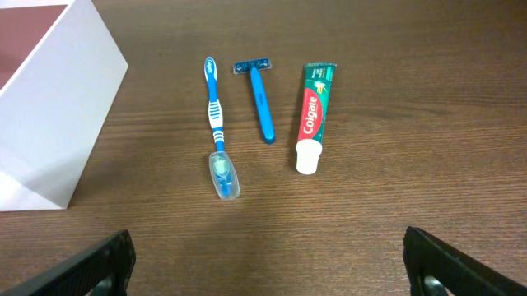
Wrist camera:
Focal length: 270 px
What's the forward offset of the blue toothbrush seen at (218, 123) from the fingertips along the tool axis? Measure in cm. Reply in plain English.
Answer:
In the pointing direction, the distance still to close between the jaws and the blue toothbrush seen at (218, 123) is 16.8 cm.
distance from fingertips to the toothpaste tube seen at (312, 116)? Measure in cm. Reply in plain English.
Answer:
The gap from the gripper tips to the toothpaste tube seen at (312, 116) is around 16.1 cm.
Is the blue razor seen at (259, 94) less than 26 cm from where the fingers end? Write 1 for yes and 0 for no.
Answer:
1
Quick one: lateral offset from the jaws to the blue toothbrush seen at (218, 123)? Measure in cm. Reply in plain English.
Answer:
For the fingers to line up with the blue toothbrush seen at (218, 123), the hand should shift 4.1 cm left.
